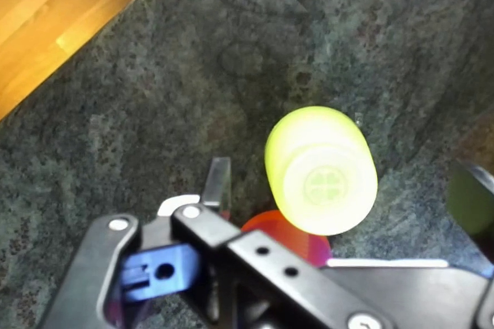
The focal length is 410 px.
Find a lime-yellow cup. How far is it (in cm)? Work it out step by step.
Position in the image: (321, 170)
Edges: (270, 188), (370, 152)
Size in pixels = sqrt((370 - 270)^2 + (188 - 152)^2) = 106 px
Physical size ≈ 6.0 cm
Depth = focal length * physical size / size in pixels = 410 * 6.0 / 106 = 23.2 cm
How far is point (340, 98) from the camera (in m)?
0.295
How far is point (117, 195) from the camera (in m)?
0.316
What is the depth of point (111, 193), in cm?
31.6
